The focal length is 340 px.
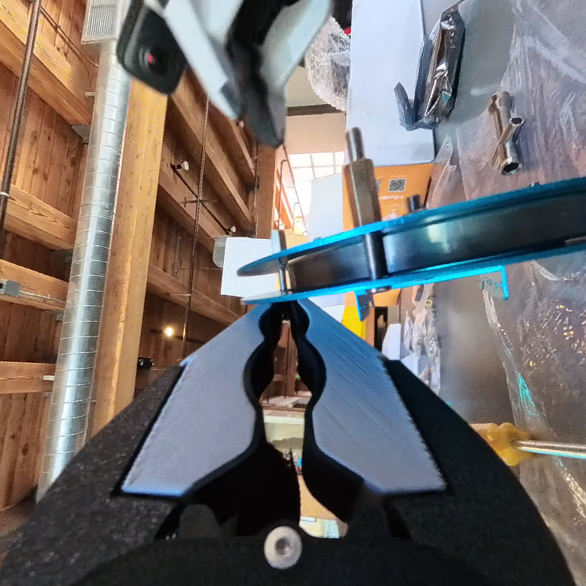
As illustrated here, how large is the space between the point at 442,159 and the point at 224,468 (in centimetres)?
32.0

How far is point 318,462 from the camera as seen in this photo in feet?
0.220

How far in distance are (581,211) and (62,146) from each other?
408.0cm

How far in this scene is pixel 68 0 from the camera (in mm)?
3372

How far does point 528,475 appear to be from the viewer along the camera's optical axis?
141 mm

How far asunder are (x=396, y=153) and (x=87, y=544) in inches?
14.42

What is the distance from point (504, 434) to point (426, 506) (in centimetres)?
11.4

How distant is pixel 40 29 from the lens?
305.8cm

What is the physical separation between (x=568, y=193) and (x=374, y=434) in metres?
0.071

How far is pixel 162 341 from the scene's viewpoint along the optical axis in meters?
4.809

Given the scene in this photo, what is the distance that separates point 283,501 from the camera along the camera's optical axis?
9.2cm

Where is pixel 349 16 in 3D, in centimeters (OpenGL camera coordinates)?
(28.7, 142.1, -194.9)

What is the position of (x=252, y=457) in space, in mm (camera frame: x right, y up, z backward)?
(-9, -34, -66)

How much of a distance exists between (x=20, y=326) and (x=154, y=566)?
3.512 metres

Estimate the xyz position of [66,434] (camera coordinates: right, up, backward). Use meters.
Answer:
(-1.696, -1.070, -2.394)

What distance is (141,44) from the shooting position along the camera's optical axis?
258 mm

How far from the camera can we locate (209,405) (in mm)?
78

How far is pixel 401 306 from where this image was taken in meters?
0.518
